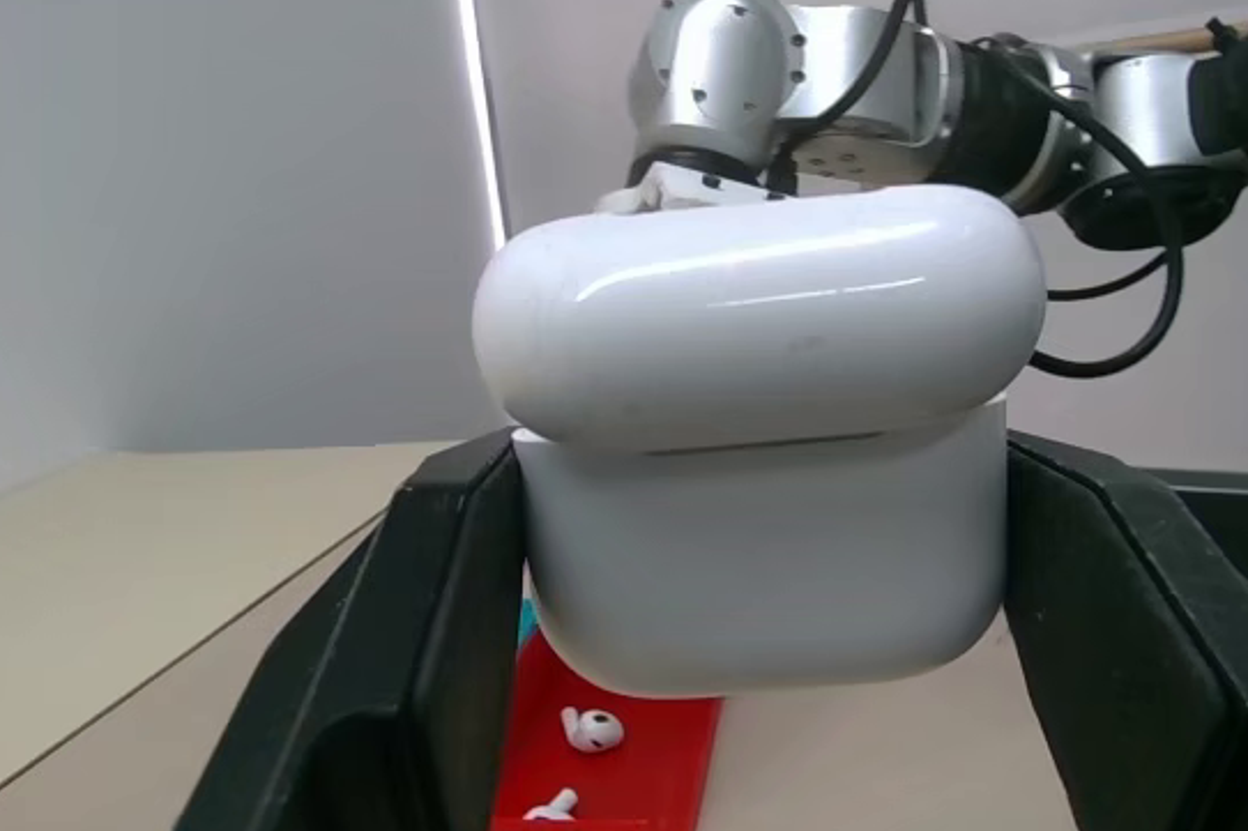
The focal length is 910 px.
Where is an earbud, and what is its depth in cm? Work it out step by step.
Location: (595, 730)
Opposite edges: (565, 729), (622, 729)
Span in the image = 622 - 565 = 57 px
True span: about 2.1 cm
Depth = focal length * true span / span in the image = 910 * 2.1 / 57 = 33.5 cm
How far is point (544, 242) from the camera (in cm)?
8.3
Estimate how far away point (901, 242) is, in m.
0.079
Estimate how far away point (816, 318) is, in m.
0.078
